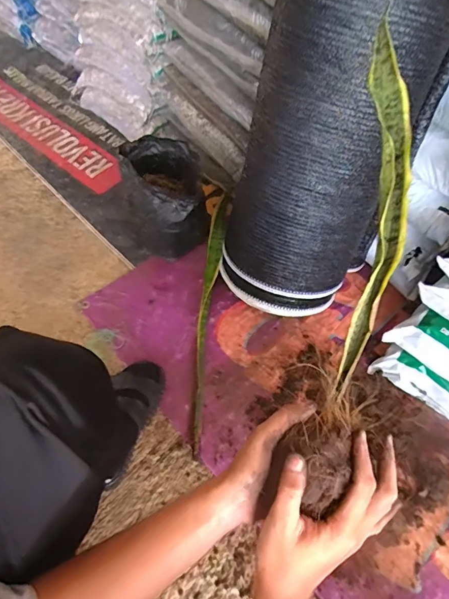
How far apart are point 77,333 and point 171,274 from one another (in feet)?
0.782

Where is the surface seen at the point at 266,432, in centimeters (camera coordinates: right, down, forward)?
(3.5, 11.1, 33.3)

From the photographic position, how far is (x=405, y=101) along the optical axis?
397 mm

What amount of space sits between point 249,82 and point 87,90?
0.550m

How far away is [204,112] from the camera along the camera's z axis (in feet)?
3.236

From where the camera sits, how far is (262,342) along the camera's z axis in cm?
85.1

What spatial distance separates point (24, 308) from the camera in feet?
2.761

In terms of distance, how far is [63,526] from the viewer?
0.355 meters

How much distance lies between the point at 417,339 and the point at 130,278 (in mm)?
605

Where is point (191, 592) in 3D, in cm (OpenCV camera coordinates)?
(-5.1, 45.1, 60.4)

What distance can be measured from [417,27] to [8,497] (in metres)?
0.682

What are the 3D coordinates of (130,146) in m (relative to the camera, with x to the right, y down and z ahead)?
(-0.205, -0.334, 0.882)

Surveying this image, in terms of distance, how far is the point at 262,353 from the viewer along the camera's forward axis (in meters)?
0.837

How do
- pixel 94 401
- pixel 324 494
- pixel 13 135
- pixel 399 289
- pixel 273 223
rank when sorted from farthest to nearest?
1. pixel 13 135
2. pixel 399 289
3. pixel 273 223
4. pixel 94 401
5. pixel 324 494

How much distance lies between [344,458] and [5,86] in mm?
1407

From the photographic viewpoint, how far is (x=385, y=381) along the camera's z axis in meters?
0.813

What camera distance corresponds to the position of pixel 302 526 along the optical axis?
0.299m

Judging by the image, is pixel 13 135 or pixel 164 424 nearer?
pixel 164 424

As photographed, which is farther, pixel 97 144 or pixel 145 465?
pixel 97 144

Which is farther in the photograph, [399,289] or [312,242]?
[399,289]

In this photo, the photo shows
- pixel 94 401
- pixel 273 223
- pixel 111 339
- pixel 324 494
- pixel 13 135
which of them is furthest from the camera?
pixel 13 135

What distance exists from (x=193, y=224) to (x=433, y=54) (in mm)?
493

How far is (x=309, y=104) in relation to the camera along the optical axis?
58.9 centimetres
